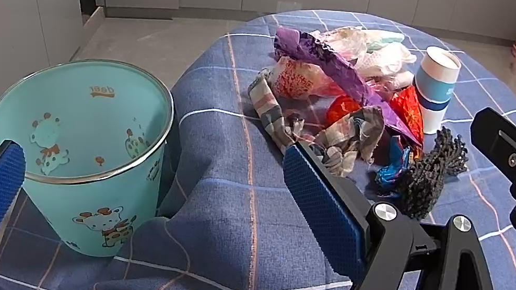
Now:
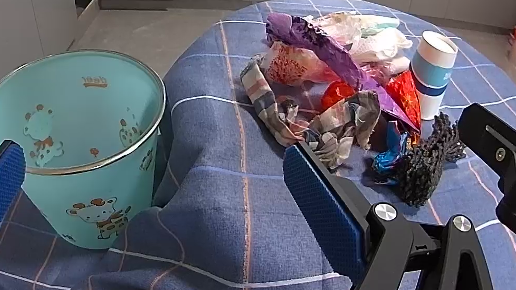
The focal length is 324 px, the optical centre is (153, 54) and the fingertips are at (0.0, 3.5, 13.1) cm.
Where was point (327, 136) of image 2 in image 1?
[332, 150]
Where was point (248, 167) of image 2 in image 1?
[254, 179]
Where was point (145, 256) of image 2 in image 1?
[151, 265]
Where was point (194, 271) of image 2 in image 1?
[199, 280]
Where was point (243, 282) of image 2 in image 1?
out of view
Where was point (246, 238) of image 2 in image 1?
[252, 249]
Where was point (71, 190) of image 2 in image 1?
[78, 200]
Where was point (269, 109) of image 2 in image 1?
[276, 123]
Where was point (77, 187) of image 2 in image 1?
[84, 196]
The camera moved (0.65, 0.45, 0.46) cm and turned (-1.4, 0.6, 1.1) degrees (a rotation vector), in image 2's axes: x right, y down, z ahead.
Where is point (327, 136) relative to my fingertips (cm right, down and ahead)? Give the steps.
Match in image 1: (332, 150)
Lens distortion: too large to triangulate
Estimated depth ≈ 23.3 cm
Right of the camera ≈ 14.4 cm
Down from the camera ≈ 6.8 cm
From the fingertips = (right, down, depth) - fingertips = (14.4, 6.8, 23.3) - (0.0, 3.5, 13.1) = (14.4, 3.3, 10.2) cm
Is that point where the fingertips would close? no
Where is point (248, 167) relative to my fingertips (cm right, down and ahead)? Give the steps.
Match in image 1: (254, 179)
Lens distortion: too large to triangulate
Estimated depth ≈ 24.1 cm
Right of the camera ≈ 7.7 cm
Down from the camera ≈ 9.0 cm
From the fingertips = (right, down, depth) - fingertips = (7.7, 9.0, 24.1) - (0.0, 3.5, 13.1) = (7.7, 5.5, 11.0) cm
Is that point where the fingertips would close? no
